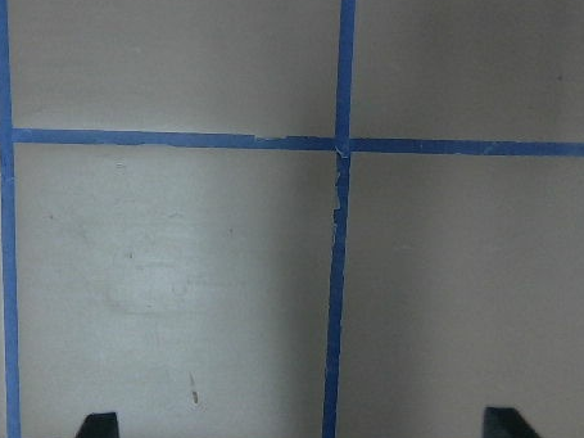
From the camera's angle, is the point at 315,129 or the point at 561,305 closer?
the point at 315,129

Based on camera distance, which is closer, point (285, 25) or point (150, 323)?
point (285, 25)

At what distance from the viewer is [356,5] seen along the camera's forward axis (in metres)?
0.41

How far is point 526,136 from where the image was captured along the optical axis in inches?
17.09

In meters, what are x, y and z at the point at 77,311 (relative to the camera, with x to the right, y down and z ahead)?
(-0.159, 0.069, 0.433)

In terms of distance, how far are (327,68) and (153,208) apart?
159 millimetres

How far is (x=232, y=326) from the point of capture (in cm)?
44.3

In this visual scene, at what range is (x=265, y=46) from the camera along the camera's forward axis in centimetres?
41.1

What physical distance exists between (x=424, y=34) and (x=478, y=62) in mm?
43

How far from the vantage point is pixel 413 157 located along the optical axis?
1.414 feet

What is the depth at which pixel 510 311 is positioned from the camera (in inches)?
17.92

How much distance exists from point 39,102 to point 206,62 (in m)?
0.12

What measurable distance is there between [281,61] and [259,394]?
0.25 meters

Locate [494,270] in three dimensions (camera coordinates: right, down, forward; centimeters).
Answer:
(14.8, 3.8, 44.9)

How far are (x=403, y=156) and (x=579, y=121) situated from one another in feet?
0.41

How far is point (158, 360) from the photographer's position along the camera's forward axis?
44.4 centimetres

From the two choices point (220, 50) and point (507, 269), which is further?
point (507, 269)

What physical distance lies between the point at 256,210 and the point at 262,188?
0.65 inches

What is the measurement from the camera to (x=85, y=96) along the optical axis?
40.8 cm

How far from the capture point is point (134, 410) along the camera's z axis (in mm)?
449

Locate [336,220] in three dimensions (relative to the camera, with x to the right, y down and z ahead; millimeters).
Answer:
(32, 1, 435)
